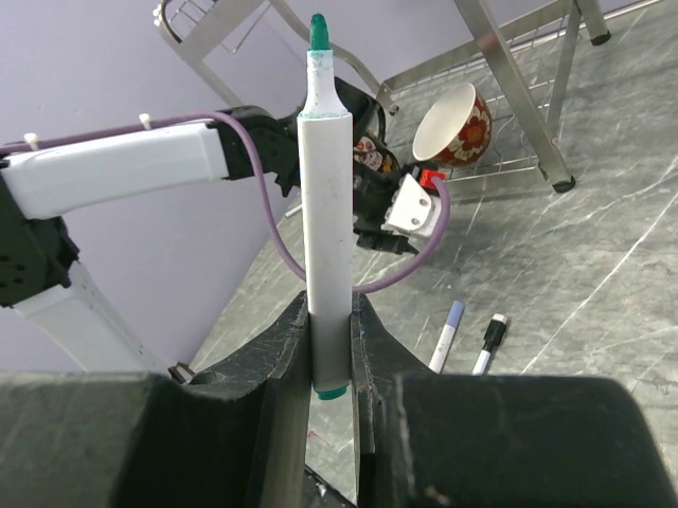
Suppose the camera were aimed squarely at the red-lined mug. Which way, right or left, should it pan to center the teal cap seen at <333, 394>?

Left.

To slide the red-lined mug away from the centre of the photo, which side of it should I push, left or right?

Left.

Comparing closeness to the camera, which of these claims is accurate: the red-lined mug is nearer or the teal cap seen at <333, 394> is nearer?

The teal cap is nearer.

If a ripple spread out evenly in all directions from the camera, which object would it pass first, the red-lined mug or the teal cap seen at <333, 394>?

The teal cap.

